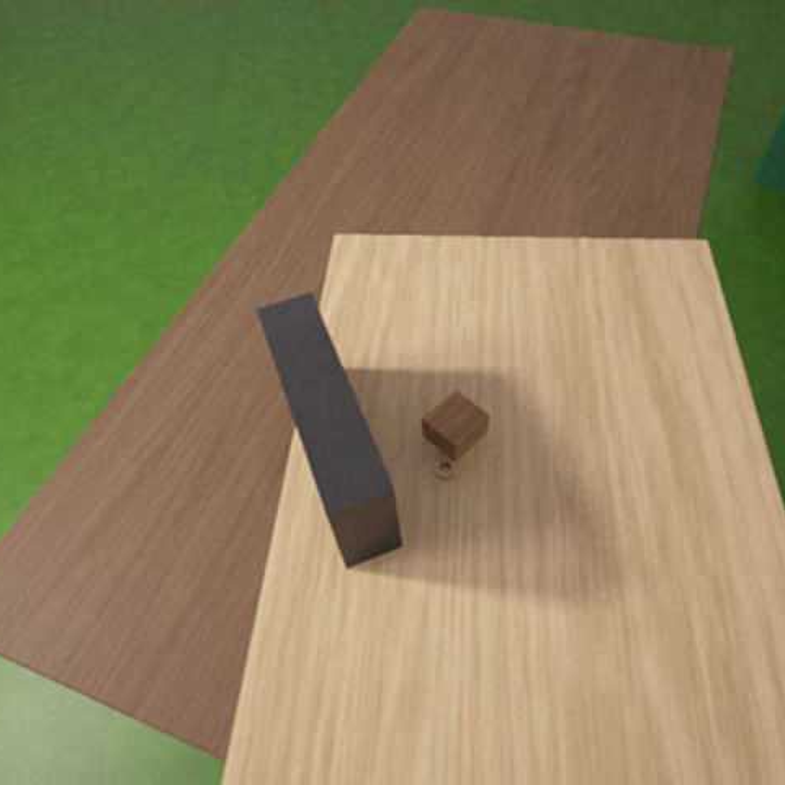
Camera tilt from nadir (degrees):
35
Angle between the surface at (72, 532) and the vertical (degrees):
90
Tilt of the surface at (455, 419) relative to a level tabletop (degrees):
0
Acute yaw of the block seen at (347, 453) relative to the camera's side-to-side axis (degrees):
70
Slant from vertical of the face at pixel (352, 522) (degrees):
0
